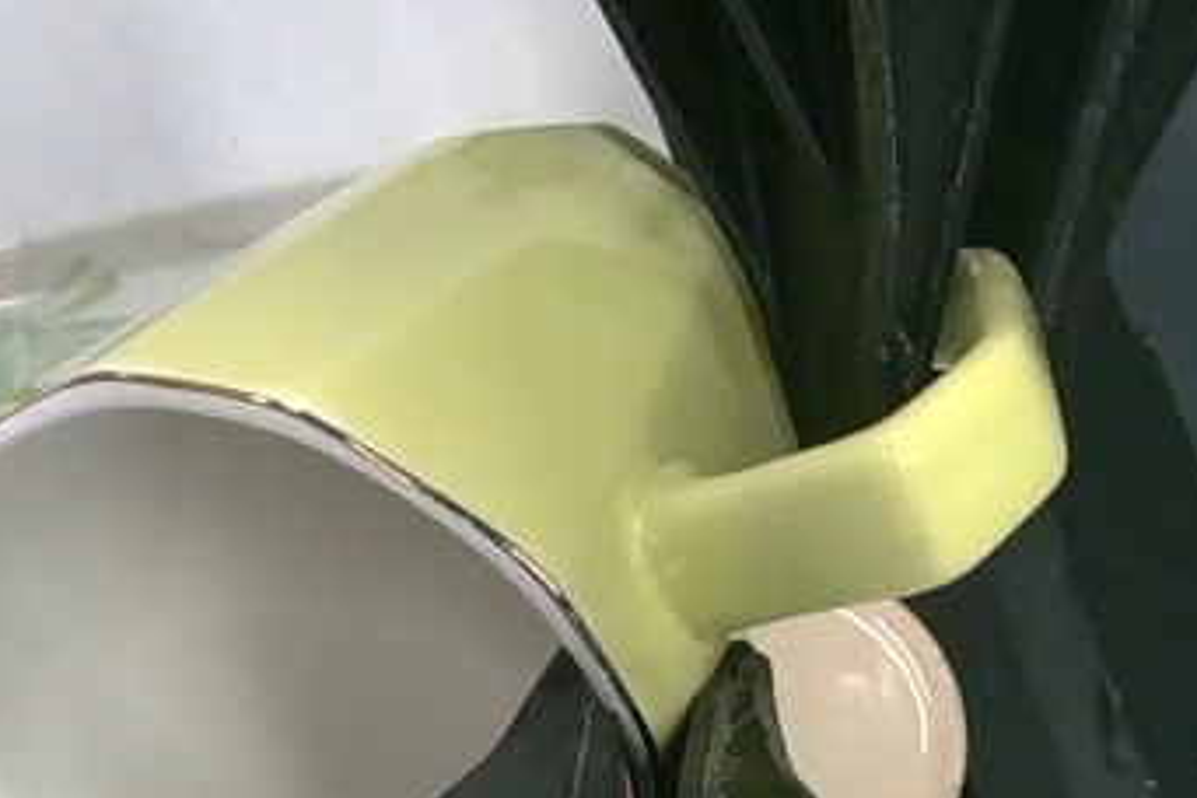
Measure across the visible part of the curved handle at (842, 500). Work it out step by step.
Actual span ≈ 4.2 cm
Edge pixels: (684, 616), (1044, 355)
Span in pixels = √((1044 − 684)² + (616 − 355)²) = 445 px
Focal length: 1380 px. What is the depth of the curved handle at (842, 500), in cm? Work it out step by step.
Depth = focal length × actual span ÷ span in pixels = 1380 × 4.2 ÷ 445 = 13.0 cm
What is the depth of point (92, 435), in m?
0.135
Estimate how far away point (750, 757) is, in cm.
10.6
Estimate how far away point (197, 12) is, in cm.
46.6
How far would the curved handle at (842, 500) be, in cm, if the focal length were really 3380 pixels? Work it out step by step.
Depth = focal length × actual span ÷ span in pixels = 3380 × 4.2 ÷ 445 = 31.9 cm
